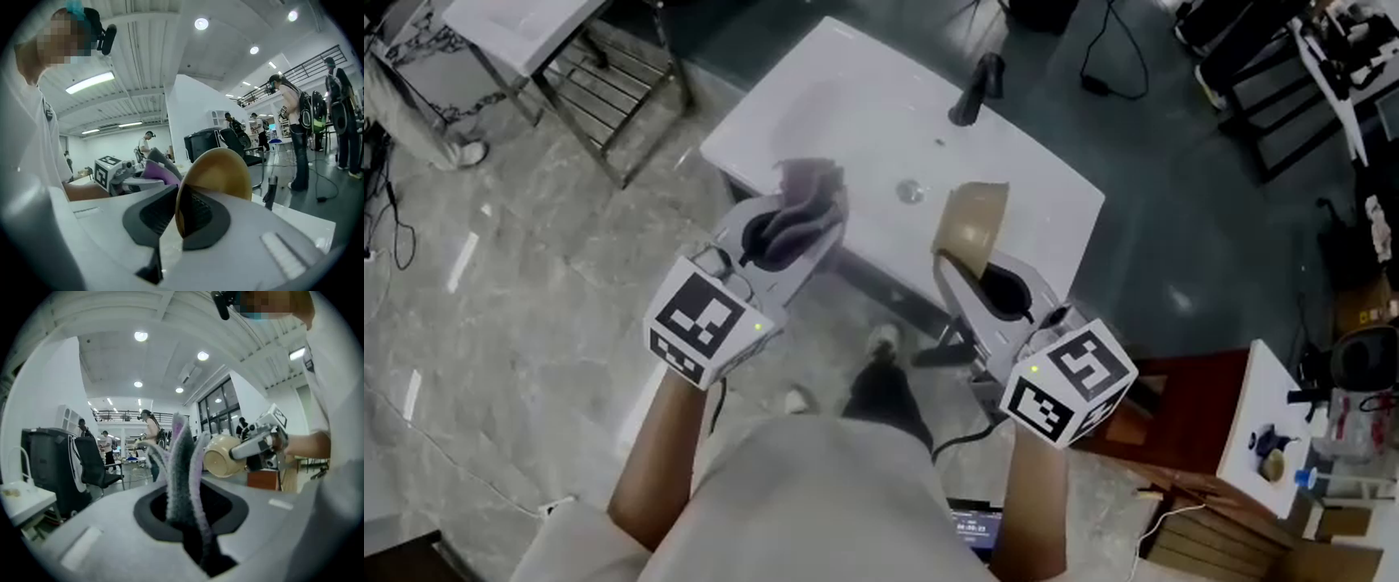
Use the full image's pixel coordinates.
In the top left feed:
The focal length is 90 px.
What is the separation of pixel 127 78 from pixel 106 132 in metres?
3.90

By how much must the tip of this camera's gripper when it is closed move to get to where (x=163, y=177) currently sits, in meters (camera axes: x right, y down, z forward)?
(-0.030, 0.029, 0.090)

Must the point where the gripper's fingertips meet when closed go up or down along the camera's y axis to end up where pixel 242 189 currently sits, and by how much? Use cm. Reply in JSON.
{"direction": "down", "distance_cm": 3.1}

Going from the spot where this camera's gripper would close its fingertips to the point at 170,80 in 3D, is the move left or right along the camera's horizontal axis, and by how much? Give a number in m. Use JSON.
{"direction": "left", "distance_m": 0.207}

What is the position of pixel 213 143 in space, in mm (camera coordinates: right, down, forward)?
(624, 15, 1526)

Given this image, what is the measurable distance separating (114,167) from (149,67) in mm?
2308

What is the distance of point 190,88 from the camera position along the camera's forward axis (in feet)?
9.82

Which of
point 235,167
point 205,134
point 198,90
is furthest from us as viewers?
point 198,90

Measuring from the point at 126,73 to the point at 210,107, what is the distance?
295.2 centimetres

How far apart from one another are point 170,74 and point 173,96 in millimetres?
535

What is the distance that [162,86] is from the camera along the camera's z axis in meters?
2.33

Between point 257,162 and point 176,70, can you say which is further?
point 176,70

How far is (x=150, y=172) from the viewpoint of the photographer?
0.20 metres

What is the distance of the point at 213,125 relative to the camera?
2881 millimetres

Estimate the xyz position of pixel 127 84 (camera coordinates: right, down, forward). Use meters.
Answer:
(-1.395, -1.586, 1.873)

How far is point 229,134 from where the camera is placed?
1.18m

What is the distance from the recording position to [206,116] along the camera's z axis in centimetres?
302.2

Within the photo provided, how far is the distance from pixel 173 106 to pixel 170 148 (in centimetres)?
157.8

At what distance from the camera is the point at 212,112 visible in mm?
2925

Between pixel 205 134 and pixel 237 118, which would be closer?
pixel 205 134

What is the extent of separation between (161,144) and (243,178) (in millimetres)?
4917

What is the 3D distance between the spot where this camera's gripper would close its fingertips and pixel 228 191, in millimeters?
102

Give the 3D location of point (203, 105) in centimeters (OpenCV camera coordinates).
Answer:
(91.1, -140.7, 303.7)

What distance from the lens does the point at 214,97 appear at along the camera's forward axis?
319.4cm

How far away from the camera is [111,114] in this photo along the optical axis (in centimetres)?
324.5

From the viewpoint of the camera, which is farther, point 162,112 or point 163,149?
point 163,149

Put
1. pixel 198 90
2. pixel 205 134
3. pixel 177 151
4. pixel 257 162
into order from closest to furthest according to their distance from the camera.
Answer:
pixel 257 162, pixel 205 134, pixel 177 151, pixel 198 90
